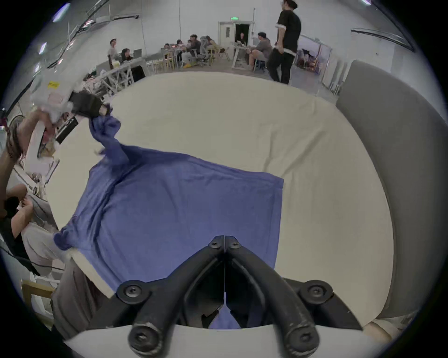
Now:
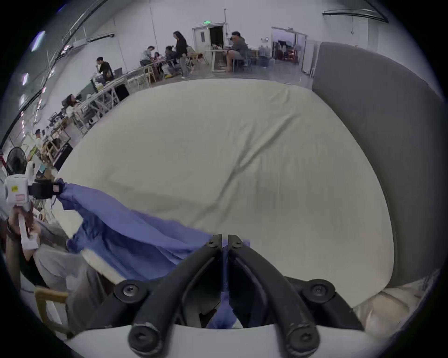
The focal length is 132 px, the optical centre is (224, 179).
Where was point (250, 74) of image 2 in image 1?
[271, 77]
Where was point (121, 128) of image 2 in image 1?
[130, 111]
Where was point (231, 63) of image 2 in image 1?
[253, 63]
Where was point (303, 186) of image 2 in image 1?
[329, 215]
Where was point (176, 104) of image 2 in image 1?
[195, 94]
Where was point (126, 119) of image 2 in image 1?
[137, 101]
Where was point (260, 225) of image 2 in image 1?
[283, 256]
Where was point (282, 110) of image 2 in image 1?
[310, 123]
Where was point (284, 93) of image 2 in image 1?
[310, 104]
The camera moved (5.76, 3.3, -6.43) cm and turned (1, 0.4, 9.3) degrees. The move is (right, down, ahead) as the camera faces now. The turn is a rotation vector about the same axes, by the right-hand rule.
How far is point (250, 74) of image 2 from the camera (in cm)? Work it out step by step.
Same point in image 1: (271, 77)
Lens distortion: too large to triangulate
Depth: about 305.5 cm
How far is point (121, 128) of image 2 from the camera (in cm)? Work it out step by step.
Same point in image 1: (130, 111)
Lens distortion: too large to triangulate
Depth: about 60.2 cm
